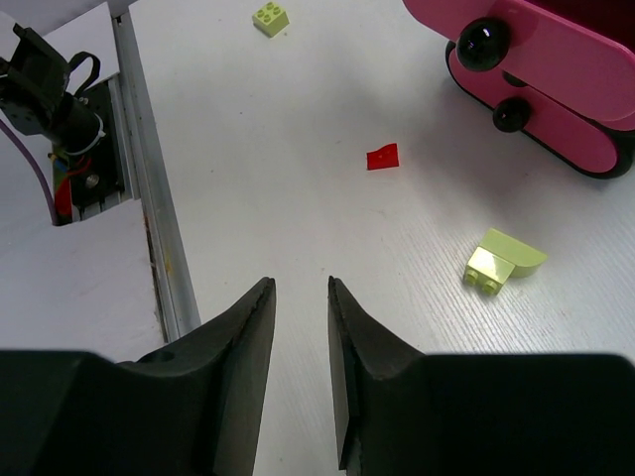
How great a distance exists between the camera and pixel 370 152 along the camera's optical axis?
39.8cm

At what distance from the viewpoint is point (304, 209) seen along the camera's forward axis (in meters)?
0.404

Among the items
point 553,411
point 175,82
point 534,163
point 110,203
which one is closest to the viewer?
point 553,411

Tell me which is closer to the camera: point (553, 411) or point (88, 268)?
point (553, 411)

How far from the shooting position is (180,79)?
1.757 feet

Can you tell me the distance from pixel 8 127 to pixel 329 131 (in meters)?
0.510

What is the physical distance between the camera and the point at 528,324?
30.9cm

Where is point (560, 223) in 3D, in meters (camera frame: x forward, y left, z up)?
(0.331, -0.208, 0.017)

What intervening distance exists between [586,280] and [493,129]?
165 millimetres

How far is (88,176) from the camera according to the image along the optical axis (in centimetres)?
49.8

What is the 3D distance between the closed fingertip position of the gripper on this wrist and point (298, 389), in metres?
0.219

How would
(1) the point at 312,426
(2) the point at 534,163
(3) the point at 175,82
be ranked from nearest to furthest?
1. (1) the point at 312,426
2. (2) the point at 534,163
3. (3) the point at 175,82

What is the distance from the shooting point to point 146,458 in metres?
0.048

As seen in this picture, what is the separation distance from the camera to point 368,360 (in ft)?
0.242

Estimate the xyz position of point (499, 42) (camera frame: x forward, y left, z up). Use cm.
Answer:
(22.6, -10.7, 11.9)

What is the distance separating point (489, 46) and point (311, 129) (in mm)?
241

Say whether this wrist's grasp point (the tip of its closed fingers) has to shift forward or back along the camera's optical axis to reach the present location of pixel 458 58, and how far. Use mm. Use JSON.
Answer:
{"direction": "forward", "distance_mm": 90}

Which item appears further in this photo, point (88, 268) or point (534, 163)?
point (88, 268)

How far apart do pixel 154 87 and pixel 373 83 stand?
314 mm

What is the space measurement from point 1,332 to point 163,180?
0.837 ft

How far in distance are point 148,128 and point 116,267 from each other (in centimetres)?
19.9

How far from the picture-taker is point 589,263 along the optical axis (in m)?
0.313

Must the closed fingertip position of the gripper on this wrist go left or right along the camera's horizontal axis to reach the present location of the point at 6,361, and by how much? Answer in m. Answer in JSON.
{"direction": "left", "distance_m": 0.021}

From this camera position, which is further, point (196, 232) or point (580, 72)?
point (196, 232)

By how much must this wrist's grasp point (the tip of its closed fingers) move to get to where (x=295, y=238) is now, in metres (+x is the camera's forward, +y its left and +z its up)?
(0.245, 0.017, 0.022)

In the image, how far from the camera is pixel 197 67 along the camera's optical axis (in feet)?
1.755

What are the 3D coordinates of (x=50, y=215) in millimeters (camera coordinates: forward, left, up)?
(500, 348, 37)
